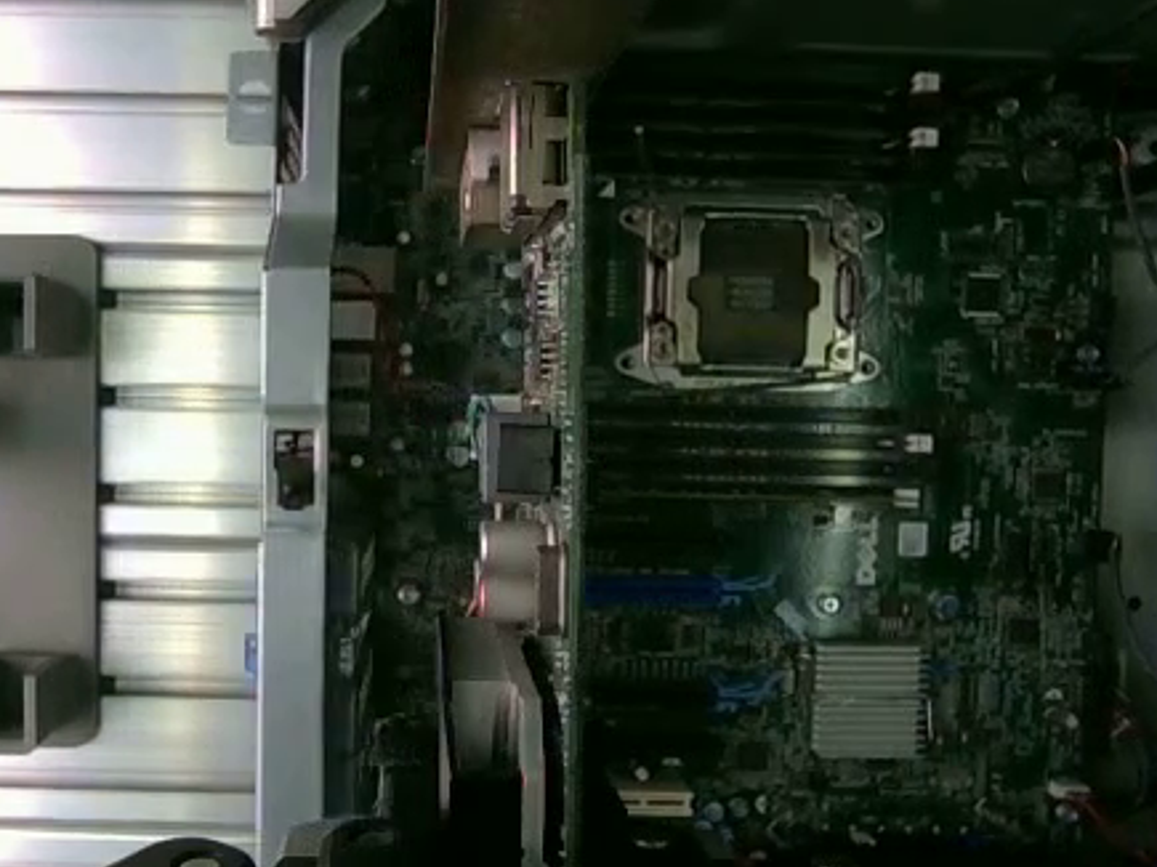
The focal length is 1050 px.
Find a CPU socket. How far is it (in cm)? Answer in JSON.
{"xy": [751, 275], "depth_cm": 40.3}
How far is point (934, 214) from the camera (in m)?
0.405
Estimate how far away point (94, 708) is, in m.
0.427
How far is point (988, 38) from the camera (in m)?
0.383
